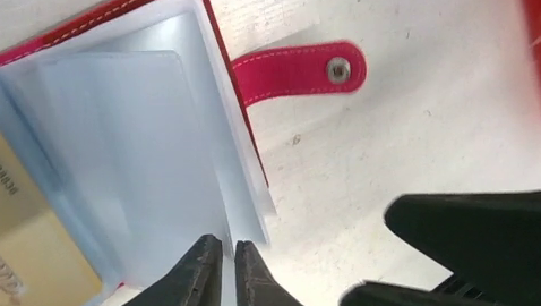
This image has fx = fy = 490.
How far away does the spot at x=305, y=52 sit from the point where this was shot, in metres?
0.199
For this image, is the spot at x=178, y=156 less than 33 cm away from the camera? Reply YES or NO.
YES
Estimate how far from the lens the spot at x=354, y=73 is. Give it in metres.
0.195
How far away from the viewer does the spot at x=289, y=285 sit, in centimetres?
27.7
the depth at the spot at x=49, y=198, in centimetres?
15.6
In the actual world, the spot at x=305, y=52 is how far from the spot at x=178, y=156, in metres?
0.073
